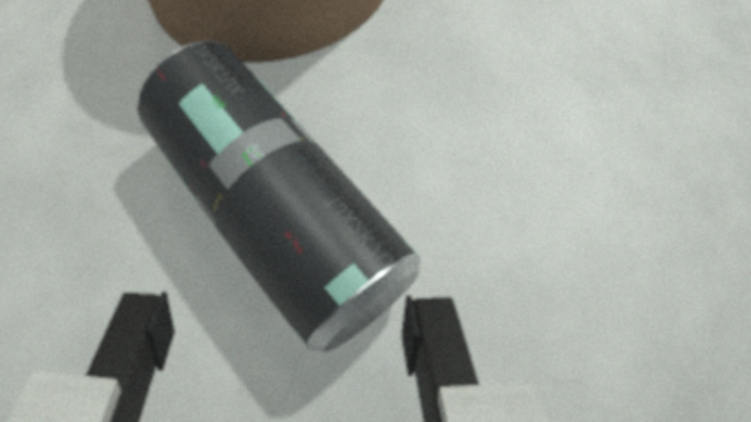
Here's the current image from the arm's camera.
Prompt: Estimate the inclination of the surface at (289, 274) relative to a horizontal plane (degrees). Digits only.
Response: 40

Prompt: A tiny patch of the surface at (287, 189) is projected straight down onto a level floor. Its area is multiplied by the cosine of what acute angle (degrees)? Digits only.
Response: 2

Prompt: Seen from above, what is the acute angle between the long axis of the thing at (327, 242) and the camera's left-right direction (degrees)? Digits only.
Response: 50

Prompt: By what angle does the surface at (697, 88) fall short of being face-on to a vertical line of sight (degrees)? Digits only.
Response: 0

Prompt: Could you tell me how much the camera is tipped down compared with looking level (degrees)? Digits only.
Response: 67

